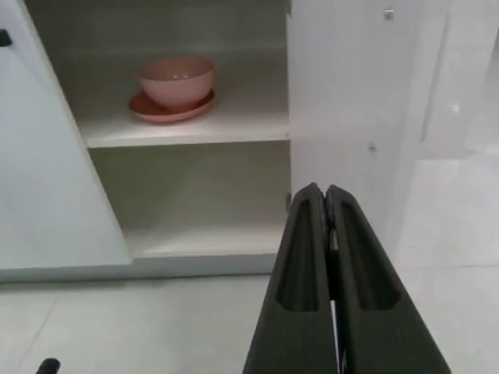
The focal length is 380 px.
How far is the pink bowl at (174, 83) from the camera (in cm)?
68.8
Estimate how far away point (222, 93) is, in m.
0.794
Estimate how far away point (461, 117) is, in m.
1.293
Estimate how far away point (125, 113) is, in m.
0.741
